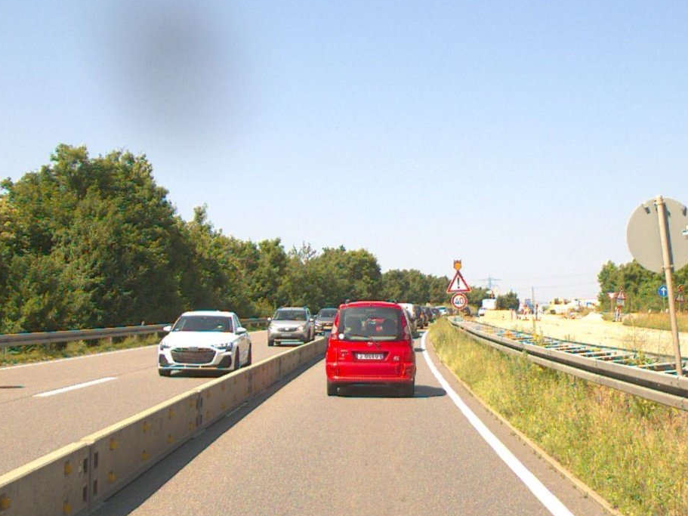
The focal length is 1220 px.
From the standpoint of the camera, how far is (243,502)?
9775 mm

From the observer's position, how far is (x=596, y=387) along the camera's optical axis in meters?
17.2

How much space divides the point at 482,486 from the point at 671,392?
210 centimetres

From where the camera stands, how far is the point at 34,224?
5517cm

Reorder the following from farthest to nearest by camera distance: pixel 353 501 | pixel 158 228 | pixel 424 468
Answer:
pixel 158 228 → pixel 424 468 → pixel 353 501

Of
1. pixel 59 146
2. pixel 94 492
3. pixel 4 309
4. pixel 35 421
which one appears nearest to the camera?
pixel 94 492

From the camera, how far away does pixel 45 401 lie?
20.8 m

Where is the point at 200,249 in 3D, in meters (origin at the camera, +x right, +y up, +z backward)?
(-9.09, 0.50, -77.81)

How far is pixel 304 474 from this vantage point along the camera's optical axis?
37.7ft

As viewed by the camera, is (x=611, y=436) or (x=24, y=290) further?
(x=24, y=290)

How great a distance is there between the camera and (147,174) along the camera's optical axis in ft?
209

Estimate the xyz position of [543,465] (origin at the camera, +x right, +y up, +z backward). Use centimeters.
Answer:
(203, -201, -1229)

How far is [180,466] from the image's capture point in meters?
12.1

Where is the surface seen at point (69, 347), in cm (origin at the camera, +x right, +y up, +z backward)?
(-924, -287, -4143)

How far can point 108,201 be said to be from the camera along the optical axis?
61.3 m

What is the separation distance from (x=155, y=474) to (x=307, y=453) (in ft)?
9.28

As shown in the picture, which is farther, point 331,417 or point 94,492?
point 331,417

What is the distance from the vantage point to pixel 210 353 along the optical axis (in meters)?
28.6

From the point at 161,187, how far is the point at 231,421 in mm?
56235

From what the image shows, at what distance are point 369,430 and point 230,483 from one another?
528 centimetres

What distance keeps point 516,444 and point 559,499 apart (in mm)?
4158

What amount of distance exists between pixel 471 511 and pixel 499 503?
64 cm

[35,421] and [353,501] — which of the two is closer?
[353,501]
